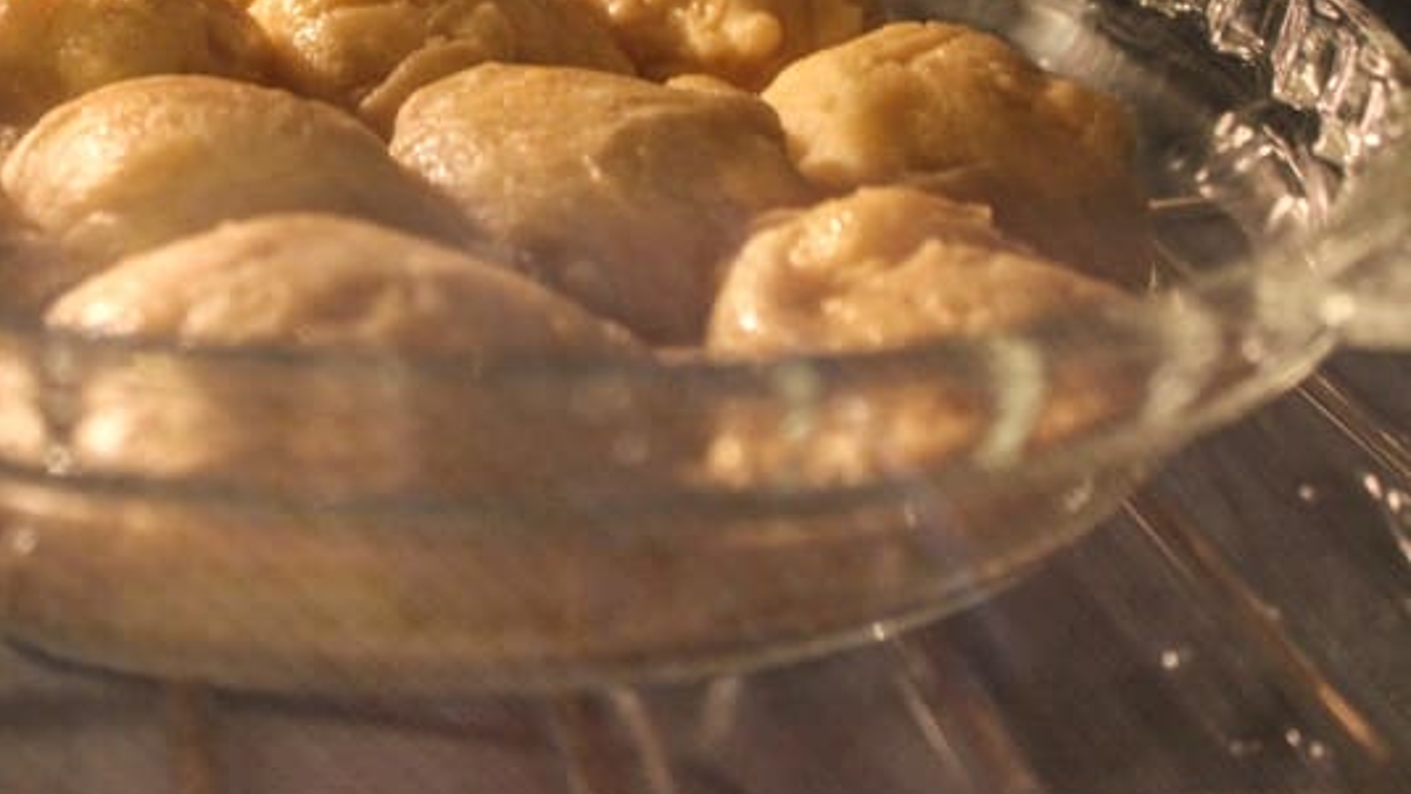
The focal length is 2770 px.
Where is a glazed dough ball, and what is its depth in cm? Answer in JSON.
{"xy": [328, 294], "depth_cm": 31.7}
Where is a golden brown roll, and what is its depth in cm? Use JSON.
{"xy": [204, 164], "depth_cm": 35.3}
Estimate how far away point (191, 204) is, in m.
0.349
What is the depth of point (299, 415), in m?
0.283
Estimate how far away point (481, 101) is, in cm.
38.2
